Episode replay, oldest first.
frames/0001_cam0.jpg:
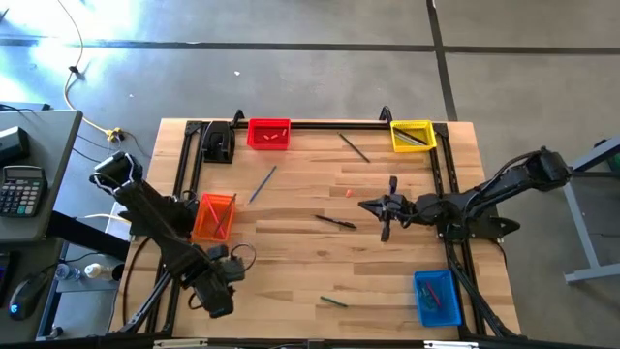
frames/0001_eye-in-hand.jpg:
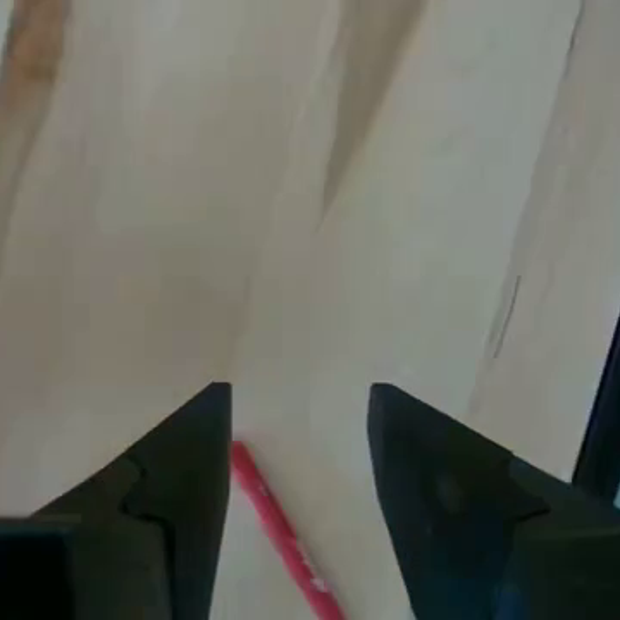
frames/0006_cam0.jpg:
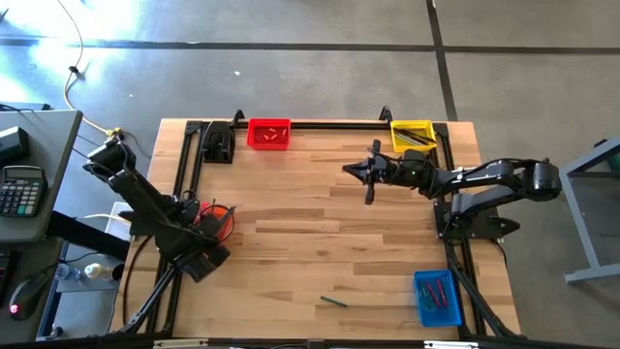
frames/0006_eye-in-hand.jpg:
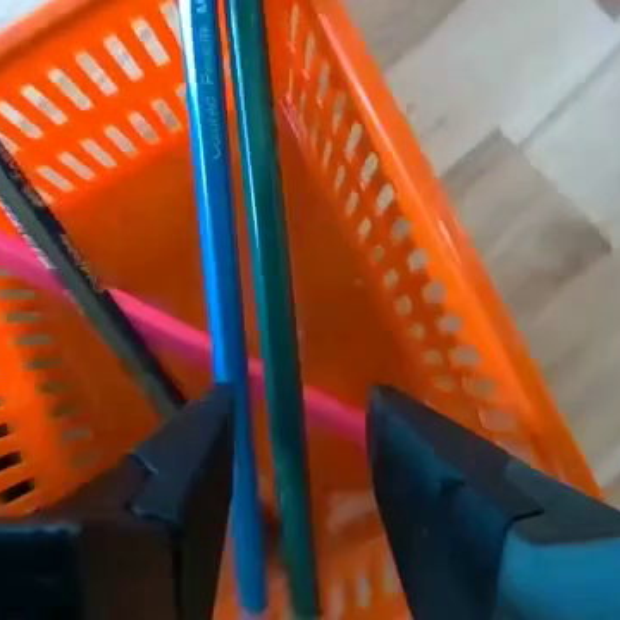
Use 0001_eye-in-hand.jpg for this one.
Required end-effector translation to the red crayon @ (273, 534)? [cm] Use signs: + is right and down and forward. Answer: (-0.5, 8.4, 6.1)
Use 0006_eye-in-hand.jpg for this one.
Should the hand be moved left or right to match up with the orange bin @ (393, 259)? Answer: right
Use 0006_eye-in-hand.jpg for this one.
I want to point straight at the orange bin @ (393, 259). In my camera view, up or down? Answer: up
